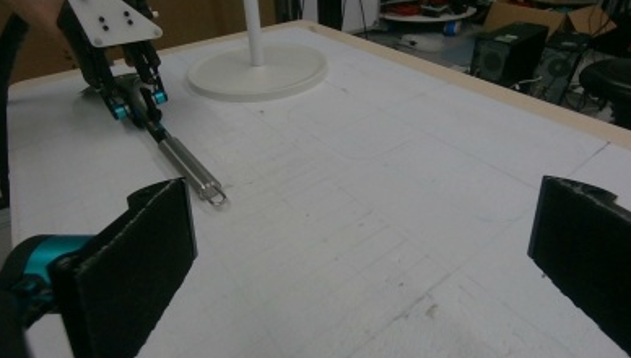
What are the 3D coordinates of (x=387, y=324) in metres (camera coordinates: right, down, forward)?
(0.043, 0.087, 0.210)

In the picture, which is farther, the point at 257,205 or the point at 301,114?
the point at 301,114

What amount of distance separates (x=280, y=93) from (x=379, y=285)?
1.000 feet

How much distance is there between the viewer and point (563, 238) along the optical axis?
81 mm

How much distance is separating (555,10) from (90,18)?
2.797 m

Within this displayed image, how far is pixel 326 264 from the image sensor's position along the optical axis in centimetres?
24.7

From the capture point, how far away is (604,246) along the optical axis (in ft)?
0.230

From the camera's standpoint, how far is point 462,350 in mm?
196

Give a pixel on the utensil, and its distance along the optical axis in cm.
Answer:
[186, 166], 33.1 cm

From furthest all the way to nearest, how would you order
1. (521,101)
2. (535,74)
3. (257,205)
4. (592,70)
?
(535,74) > (592,70) > (521,101) > (257,205)

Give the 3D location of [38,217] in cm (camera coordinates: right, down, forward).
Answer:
(-23.3, 3.2, 30.0)

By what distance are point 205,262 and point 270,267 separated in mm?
47

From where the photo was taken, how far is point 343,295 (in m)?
0.227

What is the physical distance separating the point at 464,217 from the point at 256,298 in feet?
0.557

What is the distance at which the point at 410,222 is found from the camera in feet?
0.907

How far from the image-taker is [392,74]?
0.513 meters

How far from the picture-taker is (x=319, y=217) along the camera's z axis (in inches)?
11.24

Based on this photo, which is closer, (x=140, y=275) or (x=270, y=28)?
(x=140, y=275)
